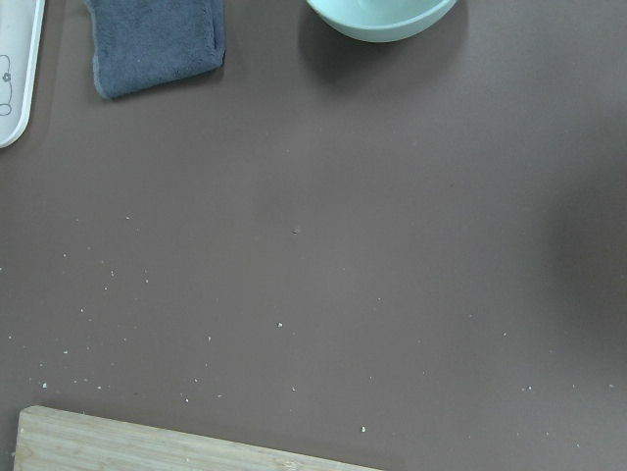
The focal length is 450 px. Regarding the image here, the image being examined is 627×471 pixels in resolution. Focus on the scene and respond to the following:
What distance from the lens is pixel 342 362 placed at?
34.8 cm

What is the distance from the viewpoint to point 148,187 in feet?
1.325

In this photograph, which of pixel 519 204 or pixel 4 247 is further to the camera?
pixel 4 247

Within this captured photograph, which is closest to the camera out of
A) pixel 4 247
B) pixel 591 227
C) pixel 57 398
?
pixel 591 227

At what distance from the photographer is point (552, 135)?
329 millimetres

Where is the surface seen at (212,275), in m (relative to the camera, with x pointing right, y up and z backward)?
(-0.086, -0.035, -0.381)

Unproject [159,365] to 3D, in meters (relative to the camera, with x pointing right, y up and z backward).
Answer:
(-0.132, -0.111, -0.384)

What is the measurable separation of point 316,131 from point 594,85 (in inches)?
8.12

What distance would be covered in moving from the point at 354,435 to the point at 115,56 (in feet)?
1.260

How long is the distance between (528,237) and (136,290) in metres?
0.321

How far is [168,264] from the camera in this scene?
0.392 m

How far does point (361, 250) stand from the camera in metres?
0.353

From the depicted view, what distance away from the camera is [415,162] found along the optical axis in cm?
35.0

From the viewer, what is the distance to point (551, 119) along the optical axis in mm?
330

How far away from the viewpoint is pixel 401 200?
35.0 cm

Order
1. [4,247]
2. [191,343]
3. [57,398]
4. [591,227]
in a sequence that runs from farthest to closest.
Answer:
[4,247], [57,398], [191,343], [591,227]

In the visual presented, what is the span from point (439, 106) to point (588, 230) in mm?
139

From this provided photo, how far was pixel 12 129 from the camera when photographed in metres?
0.442

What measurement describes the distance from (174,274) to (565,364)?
1.012ft

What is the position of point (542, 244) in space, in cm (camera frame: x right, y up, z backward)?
(16.2, -0.8, -32.3)

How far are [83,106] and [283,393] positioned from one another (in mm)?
323

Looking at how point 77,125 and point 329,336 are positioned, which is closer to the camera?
point 329,336

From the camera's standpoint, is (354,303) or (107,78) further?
(107,78)
